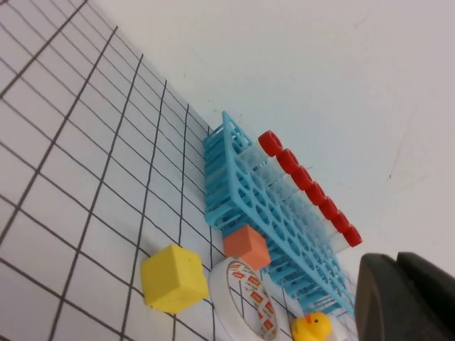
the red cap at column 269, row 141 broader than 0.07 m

No.

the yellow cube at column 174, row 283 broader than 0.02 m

Yes.

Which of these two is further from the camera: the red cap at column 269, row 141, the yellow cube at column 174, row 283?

red cap

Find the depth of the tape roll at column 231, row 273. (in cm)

44.2

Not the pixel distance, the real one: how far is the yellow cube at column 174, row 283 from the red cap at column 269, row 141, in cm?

24.4

